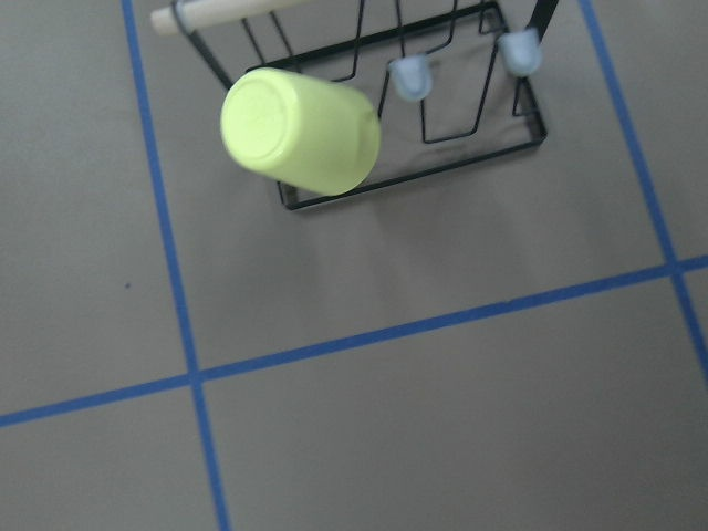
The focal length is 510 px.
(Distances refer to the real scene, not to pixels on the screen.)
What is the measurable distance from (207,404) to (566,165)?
0.361 m

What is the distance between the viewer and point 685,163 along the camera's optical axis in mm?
418

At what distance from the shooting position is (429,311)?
0.424 meters

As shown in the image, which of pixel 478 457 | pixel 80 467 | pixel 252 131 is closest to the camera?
pixel 252 131

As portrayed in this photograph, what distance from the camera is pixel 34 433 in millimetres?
445

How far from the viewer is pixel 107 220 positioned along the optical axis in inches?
18.13

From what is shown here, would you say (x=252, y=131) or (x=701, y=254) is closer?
(x=252, y=131)

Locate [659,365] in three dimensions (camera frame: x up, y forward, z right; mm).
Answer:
(-77, 402, 240)

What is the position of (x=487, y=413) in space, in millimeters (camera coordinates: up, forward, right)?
(-116, 410, 107)

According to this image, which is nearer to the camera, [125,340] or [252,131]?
[252,131]

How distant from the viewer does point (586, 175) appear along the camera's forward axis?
0.424 meters

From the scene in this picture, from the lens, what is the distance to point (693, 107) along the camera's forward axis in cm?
42.2

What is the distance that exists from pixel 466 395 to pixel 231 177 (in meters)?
0.272

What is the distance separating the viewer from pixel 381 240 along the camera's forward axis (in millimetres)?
435

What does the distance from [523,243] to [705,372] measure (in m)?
0.169

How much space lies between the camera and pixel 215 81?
46.5cm

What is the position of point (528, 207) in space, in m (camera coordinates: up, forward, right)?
(0.050, 0.426, 0.144)

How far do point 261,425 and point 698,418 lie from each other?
0.345 metres

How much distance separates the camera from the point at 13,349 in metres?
0.456

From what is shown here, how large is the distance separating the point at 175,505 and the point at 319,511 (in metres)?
0.121

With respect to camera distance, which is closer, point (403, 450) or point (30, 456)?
point (403, 450)

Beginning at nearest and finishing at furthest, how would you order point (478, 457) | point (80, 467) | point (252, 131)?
point (252, 131) < point (478, 457) < point (80, 467)

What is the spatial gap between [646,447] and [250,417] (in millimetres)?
315
